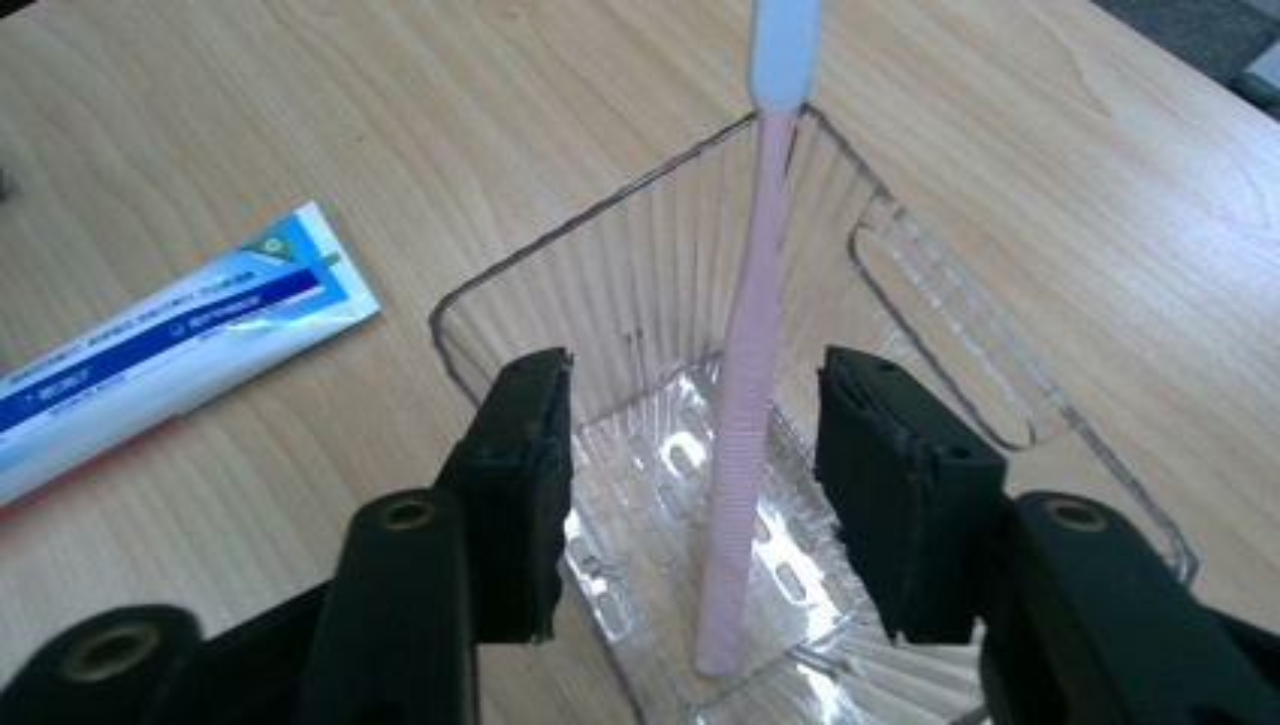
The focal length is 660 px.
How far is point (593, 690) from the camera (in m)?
0.201
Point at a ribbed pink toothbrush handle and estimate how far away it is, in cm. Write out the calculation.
Position in the image: (750, 360)
Edges: (721, 389), (772, 395)
Size in the image = sqrt((772 - 721)^2 + (395 - 389)^2) = 51 px
True size: about 1.2 cm
Distance = focal length * true size / size in the image = 660 * 1.2 / 51 = 15.5 cm
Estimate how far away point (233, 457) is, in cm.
23.3
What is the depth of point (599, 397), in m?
0.212
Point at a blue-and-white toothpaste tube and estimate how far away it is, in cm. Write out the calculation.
Position in the image: (282, 294)
Edges: (136, 305), (189, 407)
Size in the image = sqrt((189 - 136)^2 + (407 - 305)^2) = 115 px
True size: about 4.0 cm
Distance = focal length * true size / size in the image = 660 * 4.0 / 115 = 23.0 cm
